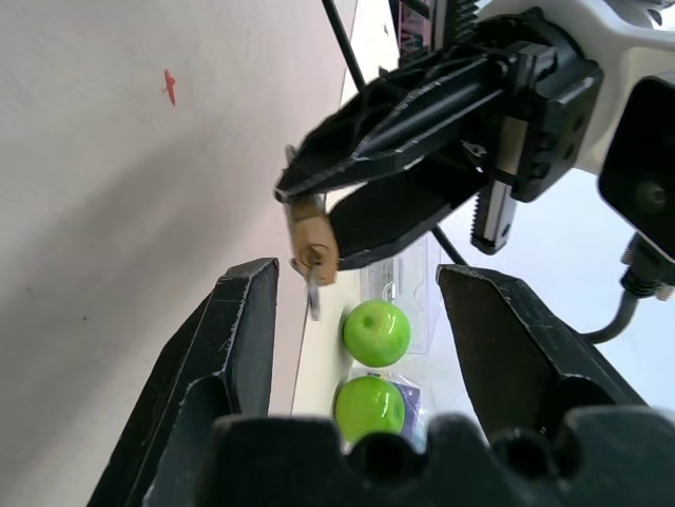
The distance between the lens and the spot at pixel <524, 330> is 6.9cm.
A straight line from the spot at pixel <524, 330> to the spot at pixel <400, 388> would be 40.5cm long.
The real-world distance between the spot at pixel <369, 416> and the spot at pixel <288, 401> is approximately 10.6cm.
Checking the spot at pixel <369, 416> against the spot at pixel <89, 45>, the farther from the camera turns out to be the spot at pixel <369, 416>.
